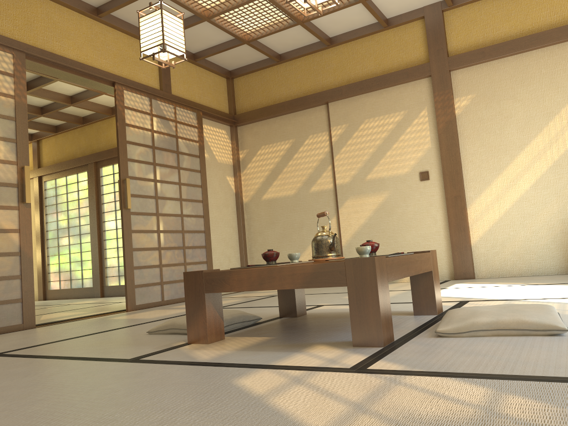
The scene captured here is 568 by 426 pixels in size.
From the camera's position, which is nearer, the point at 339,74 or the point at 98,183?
the point at 339,74

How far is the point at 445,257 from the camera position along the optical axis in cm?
526

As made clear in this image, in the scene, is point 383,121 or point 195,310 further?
point 383,121

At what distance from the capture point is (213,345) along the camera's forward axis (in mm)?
2298

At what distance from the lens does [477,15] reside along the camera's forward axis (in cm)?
519

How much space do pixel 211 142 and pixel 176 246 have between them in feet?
5.22

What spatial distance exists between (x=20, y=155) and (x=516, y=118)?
15.1ft

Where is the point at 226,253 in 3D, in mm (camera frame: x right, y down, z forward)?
(-740, 514, 6284)

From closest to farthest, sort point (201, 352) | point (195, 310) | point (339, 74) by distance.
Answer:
1. point (201, 352)
2. point (195, 310)
3. point (339, 74)

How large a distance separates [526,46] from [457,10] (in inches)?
34.0

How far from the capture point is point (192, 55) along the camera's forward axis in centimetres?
607

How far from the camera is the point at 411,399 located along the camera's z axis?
122 centimetres

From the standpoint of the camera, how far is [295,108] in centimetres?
619

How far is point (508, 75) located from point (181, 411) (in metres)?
4.91

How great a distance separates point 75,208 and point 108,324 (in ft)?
17.6

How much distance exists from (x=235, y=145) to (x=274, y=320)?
4.00 meters

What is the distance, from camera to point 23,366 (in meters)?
2.17

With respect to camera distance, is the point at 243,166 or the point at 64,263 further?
the point at 64,263

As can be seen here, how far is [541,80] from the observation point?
15.9ft

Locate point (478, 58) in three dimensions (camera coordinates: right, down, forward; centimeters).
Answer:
(202, -160, 510)

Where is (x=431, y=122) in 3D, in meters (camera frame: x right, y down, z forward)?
(1.62, -0.99, 5.39)

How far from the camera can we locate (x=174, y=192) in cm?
545

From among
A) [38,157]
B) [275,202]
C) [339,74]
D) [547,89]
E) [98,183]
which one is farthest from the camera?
[38,157]
